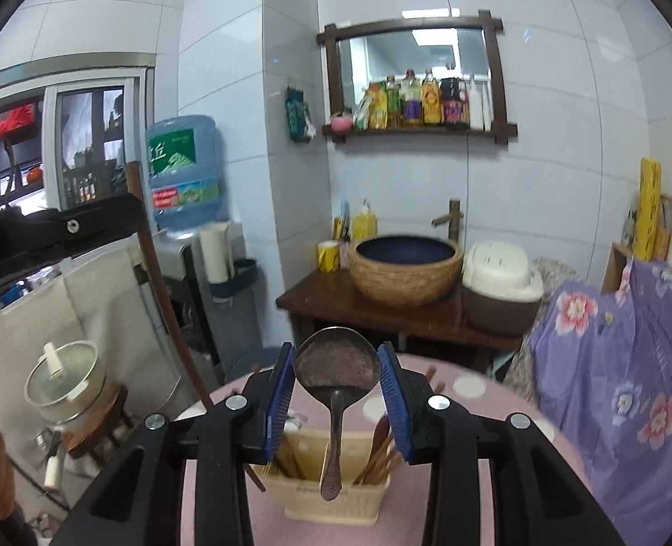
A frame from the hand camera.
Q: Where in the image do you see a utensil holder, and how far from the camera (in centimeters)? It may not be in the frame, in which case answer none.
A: (336, 504), 24 cm
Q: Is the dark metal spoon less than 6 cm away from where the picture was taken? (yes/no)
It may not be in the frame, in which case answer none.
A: No
